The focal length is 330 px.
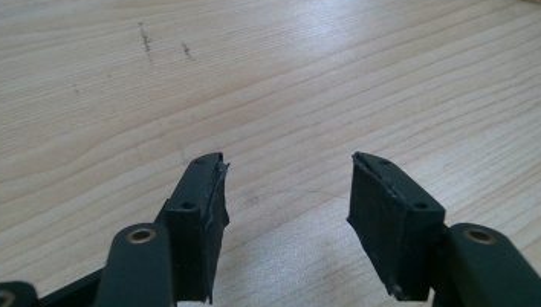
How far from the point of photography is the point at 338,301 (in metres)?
0.12

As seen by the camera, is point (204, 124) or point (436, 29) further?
point (436, 29)

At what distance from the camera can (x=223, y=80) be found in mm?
178

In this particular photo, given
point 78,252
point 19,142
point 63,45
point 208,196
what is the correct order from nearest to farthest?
point 208,196 → point 78,252 → point 19,142 → point 63,45

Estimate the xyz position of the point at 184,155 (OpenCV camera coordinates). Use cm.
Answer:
(-4.0, 0.1, 15.2)

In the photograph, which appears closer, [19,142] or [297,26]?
[19,142]

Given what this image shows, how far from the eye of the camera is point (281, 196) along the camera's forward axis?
0.14 m

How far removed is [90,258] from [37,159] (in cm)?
6.1

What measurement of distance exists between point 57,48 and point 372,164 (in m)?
0.20

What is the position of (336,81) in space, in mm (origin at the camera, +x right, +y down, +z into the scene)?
(35, -38, 177)

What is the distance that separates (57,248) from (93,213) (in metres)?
0.02

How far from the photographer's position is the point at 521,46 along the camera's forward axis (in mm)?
191

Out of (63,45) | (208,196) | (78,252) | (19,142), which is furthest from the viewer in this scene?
(63,45)

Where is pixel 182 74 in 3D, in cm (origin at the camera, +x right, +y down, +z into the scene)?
(-4.8, -4.4, 18.1)

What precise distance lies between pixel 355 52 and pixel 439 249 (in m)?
0.14

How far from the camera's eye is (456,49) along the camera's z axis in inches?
7.47

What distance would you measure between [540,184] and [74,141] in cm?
21.0

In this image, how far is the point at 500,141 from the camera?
0.15 meters

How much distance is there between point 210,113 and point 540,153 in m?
0.15

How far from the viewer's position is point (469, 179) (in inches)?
5.70

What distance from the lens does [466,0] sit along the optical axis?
214mm

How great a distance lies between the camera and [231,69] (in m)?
0.18

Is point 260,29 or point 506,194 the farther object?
point 260,29
